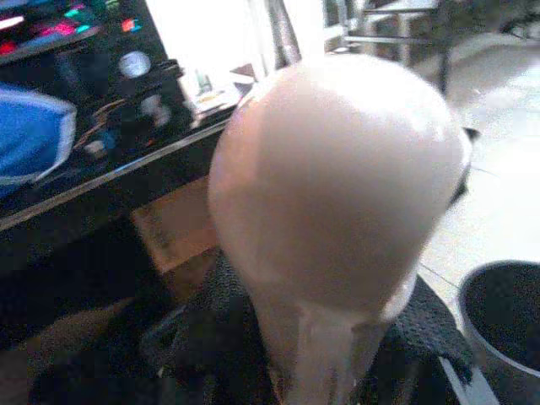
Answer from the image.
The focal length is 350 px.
<question>Say the depth of the point at column 229, row 297.
a. 0.6 inches b. 5.4 inches c. 2.5 inches d. 1.2 inches</question>
<answer>c.</answer>
<question>If you stretched a string from the point at column 440, row 103 straight to the point at column 418, row 315, how long would it be?
a. 3.3 inches b. 1.6 inches</question>
<answer>b.</answer>
<question>Quick one: depth of the point at column 418, row 315?
a. 1.6 inches b. 2.6 inches</question>
<answer>b.</answer>
<question>How far are the point at column 421, row 136 and the point at column 57, row 132 from each other?
a. 39.8 inches b. 20.4 inches c. 5.3 inches d. 10.4 inches</question>
<answer>b.</answer>
<question>From this vantage point, how far off is the point at column 242, row 312?
a. 1.2 inches b. 0.8 inches c. 1.7 inches d. 2.4 inches</question>
<answer>d.</answer>
<question>Which is the more distant of the point at column 57, row 132 and the point at column 465, row 296?
a. the point at column 465, row 296 b. the point at column 57, row 132</question>
<answer>a.</answer>
